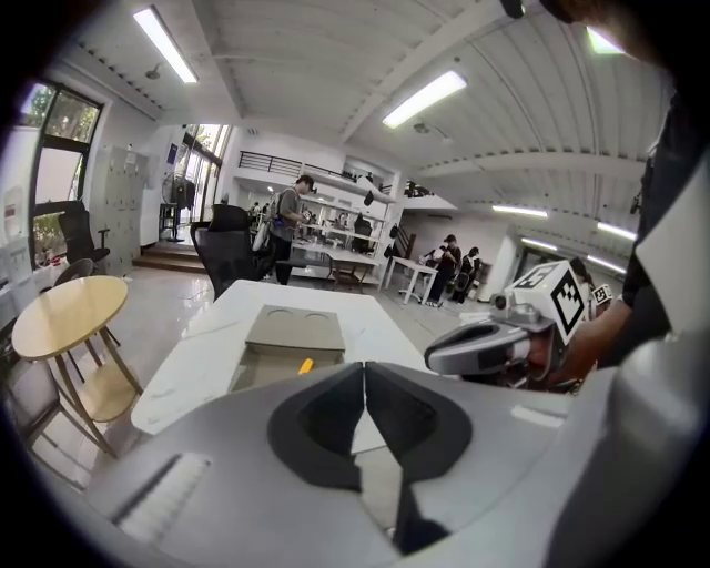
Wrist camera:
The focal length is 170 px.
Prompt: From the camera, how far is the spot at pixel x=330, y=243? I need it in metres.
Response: The depth of the spot at pixel x=330, y=243 is 3.22 m.

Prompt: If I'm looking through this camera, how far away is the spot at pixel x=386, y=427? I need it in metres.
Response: Along the camera's viewing axis, the spot at pixel x=386, y=427 is 0.08 m out.

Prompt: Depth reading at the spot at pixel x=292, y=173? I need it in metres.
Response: The camera sees the spot at pixel x=292, y=173 at a depth of 5.95 m.

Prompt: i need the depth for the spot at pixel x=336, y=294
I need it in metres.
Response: The spot at pixel x=336, y=294 sits 0.84 m from the camera.

